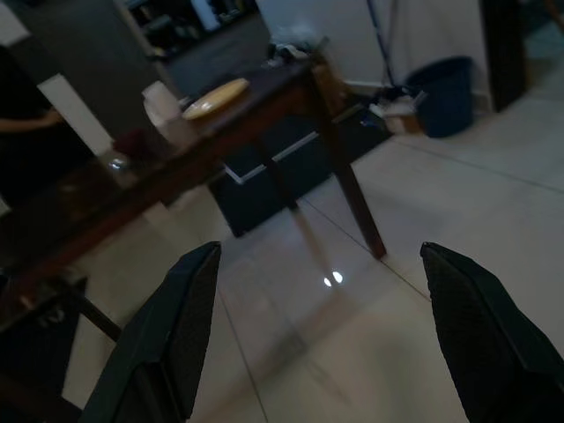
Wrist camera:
**Question:** What depth does the camera see the plate at (centimeters)? Use a full sentence. Answer "absent" if you can't see it.
**Answer:** The range from the camera to the plate is 102.6 centimeters.

**Question:** Let me know the depth of the table @ x=177, y=167. Give it in centimeters. Use a full sentence. Answer "absent" if you can't see it.
**Answer:** Relative to the camera, the table @ x=177, y=167 sits at a depth of 76.8 centimeters.

**Question:** how far the point at x=123, y=163 from the point at x=203, y=152
Give it in centimeters. Use a full sentence.
**Answer:** Going straight from the point at x=123, y=163 to the point at x=203, y=152 covers 25.1 centimeters.

